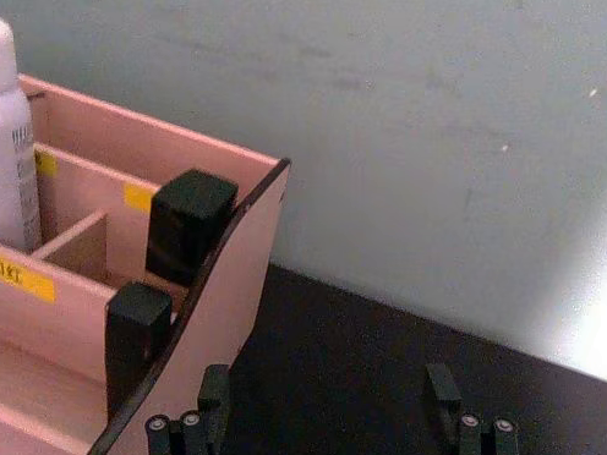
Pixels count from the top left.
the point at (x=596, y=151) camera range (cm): 32.6
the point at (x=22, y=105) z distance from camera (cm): 22.5
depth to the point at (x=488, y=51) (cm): 31.4
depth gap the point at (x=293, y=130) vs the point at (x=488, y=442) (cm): 24.3
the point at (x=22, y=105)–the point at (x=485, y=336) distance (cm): 38.3
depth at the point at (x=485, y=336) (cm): 42.1
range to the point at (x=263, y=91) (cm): 36.7
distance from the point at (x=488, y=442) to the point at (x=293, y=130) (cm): 28.4
